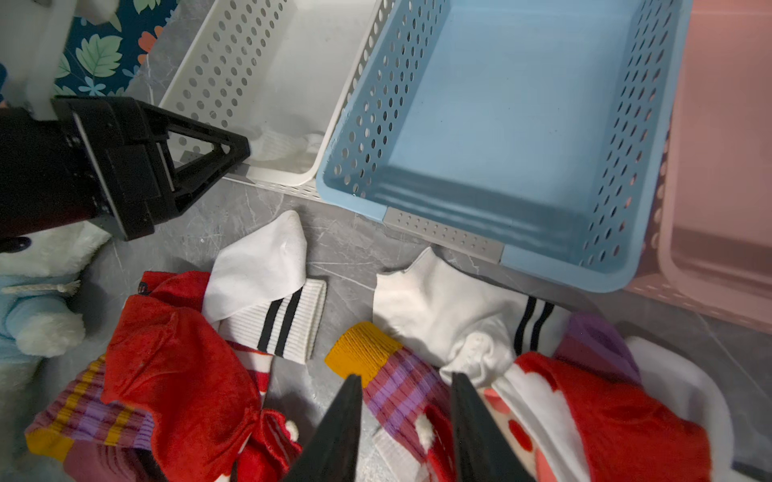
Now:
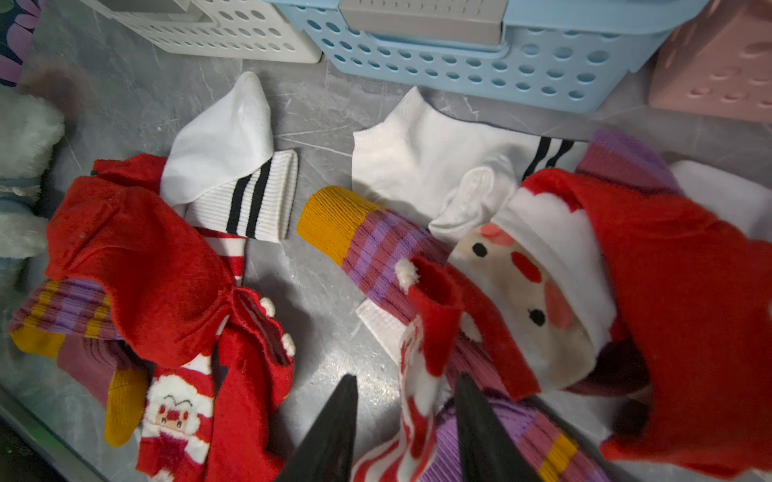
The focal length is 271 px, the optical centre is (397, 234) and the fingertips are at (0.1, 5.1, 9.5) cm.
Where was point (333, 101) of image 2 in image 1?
[360, 239]
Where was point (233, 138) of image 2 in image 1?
[270, 262]
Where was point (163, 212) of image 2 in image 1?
[204, 331]
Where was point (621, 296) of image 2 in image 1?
[592, 471]
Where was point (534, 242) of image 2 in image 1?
[526, 414]
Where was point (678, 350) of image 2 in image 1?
out of view
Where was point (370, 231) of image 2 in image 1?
[391, 373]
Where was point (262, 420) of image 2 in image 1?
out of view
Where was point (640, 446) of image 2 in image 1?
out of view
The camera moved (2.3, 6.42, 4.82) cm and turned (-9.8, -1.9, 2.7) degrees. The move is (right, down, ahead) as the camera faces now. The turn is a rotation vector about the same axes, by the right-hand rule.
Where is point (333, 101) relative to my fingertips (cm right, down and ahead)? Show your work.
Match in image 1: (360, 239)
Lens distortion: small, but non-square pixels can throw off triangulation
Depth by eye ≈ 22.6 cm
Right of the camera ≈ -5.4 cm
Down from the camera ≈ -10.4 cm
Offset = (right, down, depth) − fingertips = (-5.4, -10.4, 22.6) − (0.1, 5.1, 9.5) = (-5.5, -15.5, 13.1) cm
Would closing now pinch that exact spot? no
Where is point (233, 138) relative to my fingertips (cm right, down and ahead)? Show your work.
Match in image 1: (270, 262)
Lens distortion: small, but non-square pixels can throw off triangulation
Depth by eye ≈ 23.3 cm
Right of the camera ≈ -14.3 cm
Down from the camera ≈ -7.7 cm
Offset = (right, down, depth) − fingertips = (-14.3, -7.7, 23.3) − (0.1, 5.1, 9.5) = (-14.4, -12.8, 13.8) cm
Would closing now pinch that exact spot? no
